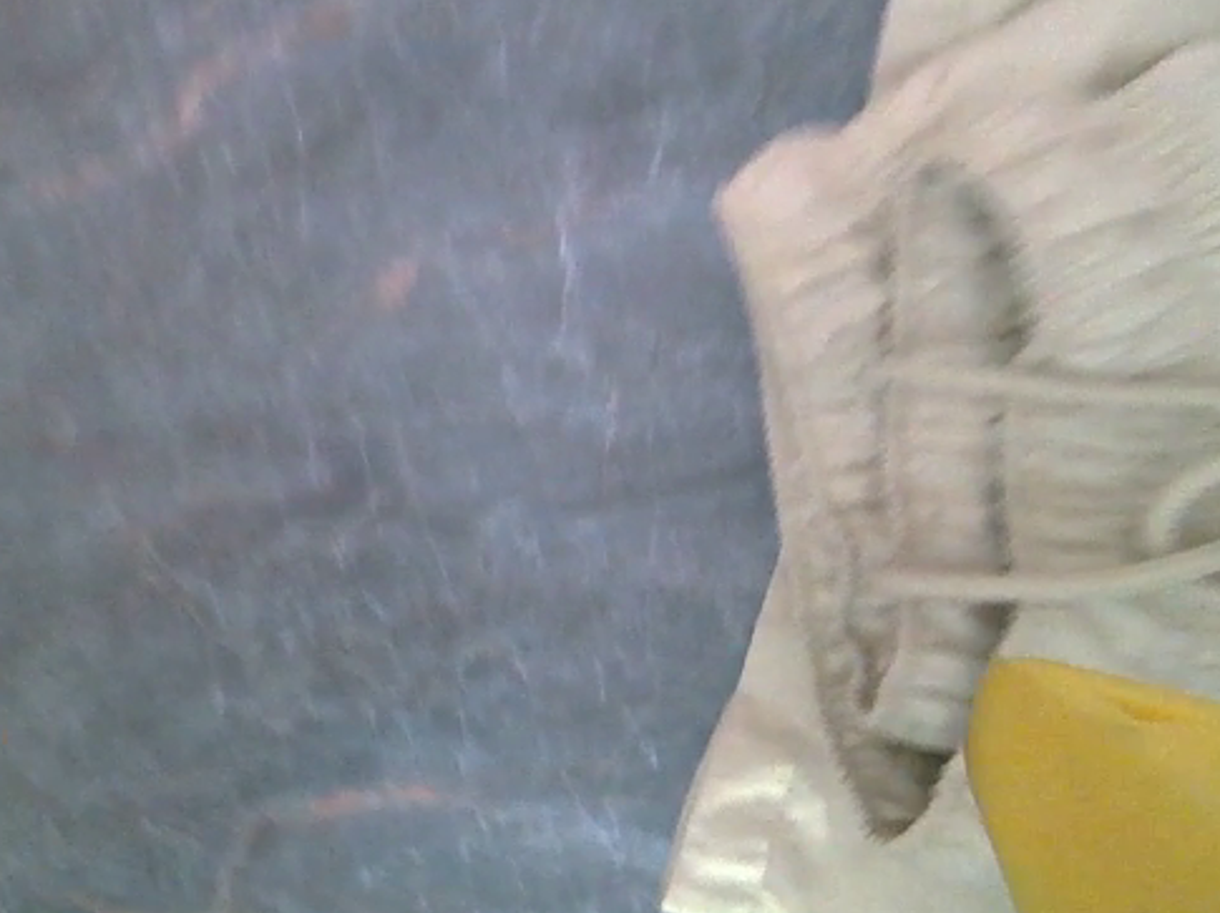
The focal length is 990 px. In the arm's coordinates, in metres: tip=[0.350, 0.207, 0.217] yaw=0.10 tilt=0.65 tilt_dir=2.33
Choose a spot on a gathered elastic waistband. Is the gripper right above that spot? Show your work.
Gathered elastic waistband: pixel (843, 393)
Spot straight below the gripper: (769, 498)
Gap right in the image ≈ 0.020 m
Gap up in the image ≈ 0.027 m
Image right, in the arm's axes = (cos(yaw), sin(yaw)) = (cos(0.10), sin(0.10)) = (0.995, 0.100)
Image up, in the arm's axes = (-sin(yaw), cos(yaw)) = (-0.100, 0.995)
Move = gap right × image right + gap up × image up = 0.020 × (0.995, 0.100) + 0.027 × (-0.100, 0.995) = (0.017, 0.029) m
Goal = tip + move = (0.350, 0.207) + (0.017, 0.029) = (0.367, 0.236) m
Distance to move = √(0.017² + 0.029²) = 0.034 m
Lined up (within 0.02 m)? 0.034 ≥ 0.02, so no
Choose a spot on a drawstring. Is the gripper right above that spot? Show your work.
Drawstring: pixel (1100, 391)
Spot straight below the gripper: (769, 498)
Gap right in the image ≈ 0.069 m
Gap up in the image ≈ 0.028 m
Image right, in the arm's axes = (cos(yaw), sin(yaw)) = (cos(0.10), sin(0.10)) = (0.995, 0.100)
Image up, in the arm's axes = (-sin(yaw), cos(yaw)) = (-0.100, 0.995)
Move = gap right × image right + gap up × image up = 0.069 × (0.995, 0.100) + 0.028 × (-0.100, 0.995) = (0.066, 0.035) m
Goal = tip + move = (0.350, 0.207) + (0.066, 0.035) = (0.416, 0.242) m
Distance to move = √(0.066² + 0.035²) = 0.075 m
Lined up (within 0.02 m)? 0.075 ≥ 0.02, so no
